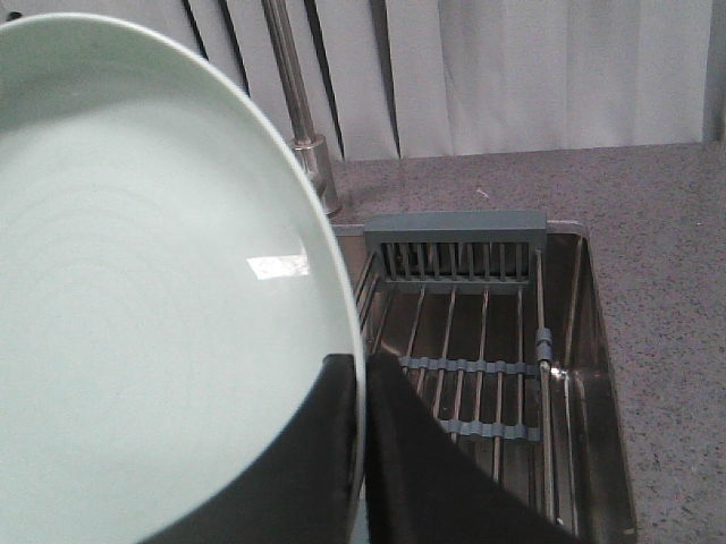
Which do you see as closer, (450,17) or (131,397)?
(131,397)

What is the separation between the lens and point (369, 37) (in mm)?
678

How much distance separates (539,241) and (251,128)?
1.578 feet

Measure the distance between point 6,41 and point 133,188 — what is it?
0.04m

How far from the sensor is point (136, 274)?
0.16 metres

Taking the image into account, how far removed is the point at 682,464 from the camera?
1.093 ft

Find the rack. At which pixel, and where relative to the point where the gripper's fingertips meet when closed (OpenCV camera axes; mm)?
(475, 341), offset (110, 52, 433)

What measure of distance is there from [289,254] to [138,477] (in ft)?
0.23

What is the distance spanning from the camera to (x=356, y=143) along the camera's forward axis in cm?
76.8

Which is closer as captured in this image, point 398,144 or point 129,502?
point 129,502

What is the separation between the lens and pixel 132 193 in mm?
156

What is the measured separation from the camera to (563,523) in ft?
1.17

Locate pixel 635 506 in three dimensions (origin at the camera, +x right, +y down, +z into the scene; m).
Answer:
(0.152, 0.138, 0.319)

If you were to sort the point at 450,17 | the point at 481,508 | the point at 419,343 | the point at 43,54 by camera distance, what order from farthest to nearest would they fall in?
the point at 450,17
the point at 419,343
the point at 43,54
the point at 481,508

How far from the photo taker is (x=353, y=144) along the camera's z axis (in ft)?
2.53

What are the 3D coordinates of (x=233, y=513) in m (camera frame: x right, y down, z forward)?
(-0.015, 0.029, 0.064)

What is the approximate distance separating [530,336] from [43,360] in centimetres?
45.8

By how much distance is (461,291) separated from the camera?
62.4 centimetres

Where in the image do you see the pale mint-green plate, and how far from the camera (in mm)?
(148,282), 155 mm
